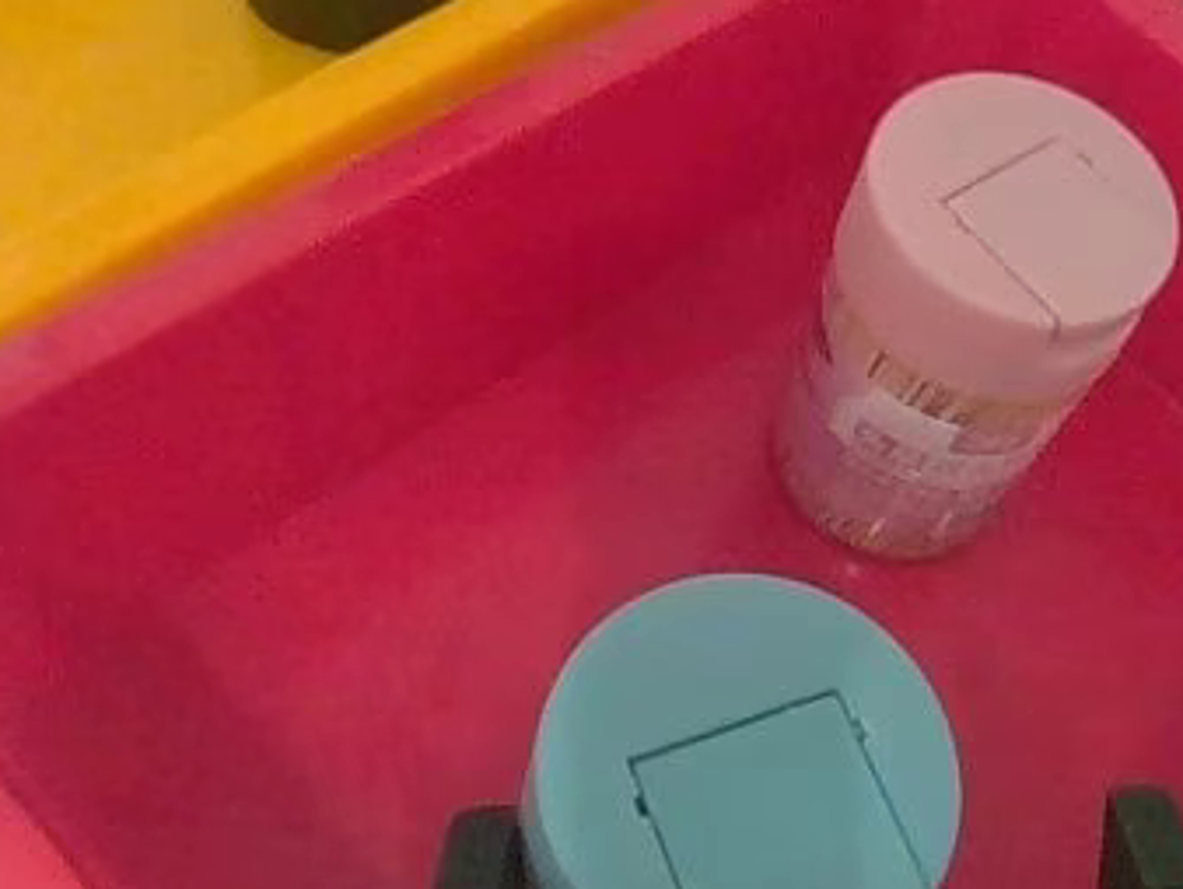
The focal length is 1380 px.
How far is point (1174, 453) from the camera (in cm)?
28.3
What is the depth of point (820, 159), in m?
0.292
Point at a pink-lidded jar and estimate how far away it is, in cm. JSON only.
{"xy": [1006, 250], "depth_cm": 19.6}
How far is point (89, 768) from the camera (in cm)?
22.0
